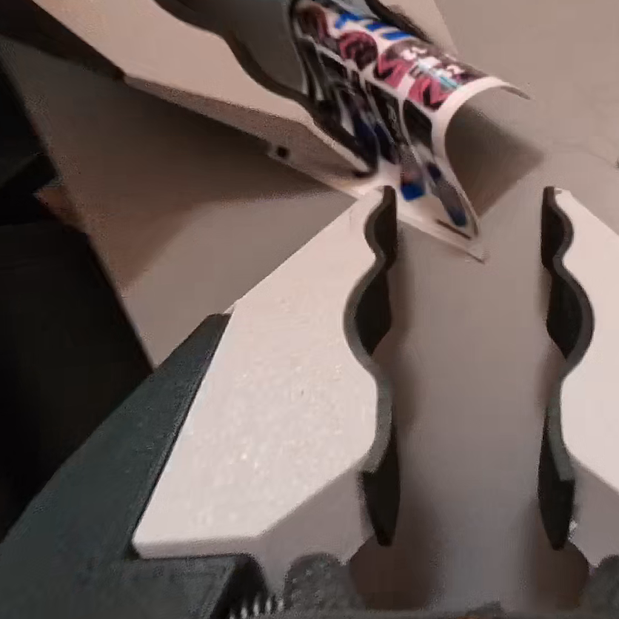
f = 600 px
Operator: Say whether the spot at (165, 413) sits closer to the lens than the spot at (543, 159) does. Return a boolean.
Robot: True
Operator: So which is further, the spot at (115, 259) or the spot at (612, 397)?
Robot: spot at (115, 259)
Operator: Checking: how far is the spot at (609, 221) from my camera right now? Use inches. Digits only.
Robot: 5.4
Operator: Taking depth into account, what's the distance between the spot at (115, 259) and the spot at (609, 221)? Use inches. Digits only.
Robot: 5.9
